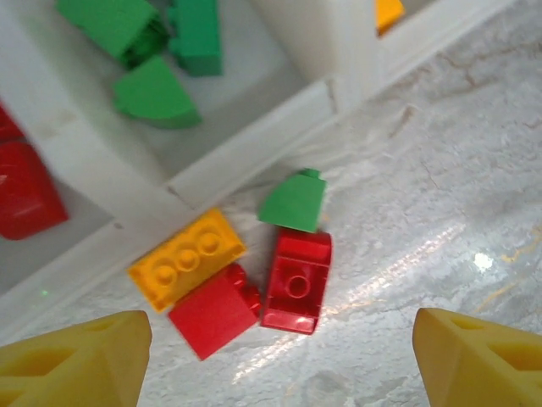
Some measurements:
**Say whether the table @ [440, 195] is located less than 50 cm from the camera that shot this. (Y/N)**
Y

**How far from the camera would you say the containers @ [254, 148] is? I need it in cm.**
16.6 cm

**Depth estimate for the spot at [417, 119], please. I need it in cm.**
20.9 cm

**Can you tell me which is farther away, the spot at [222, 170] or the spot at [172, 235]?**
The spot at [172, 235]

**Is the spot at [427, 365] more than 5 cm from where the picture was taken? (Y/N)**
Y

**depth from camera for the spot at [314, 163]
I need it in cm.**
20.6 cm

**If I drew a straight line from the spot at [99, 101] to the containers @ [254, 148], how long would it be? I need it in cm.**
7.5 cm

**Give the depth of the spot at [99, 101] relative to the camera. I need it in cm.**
15.2 cm

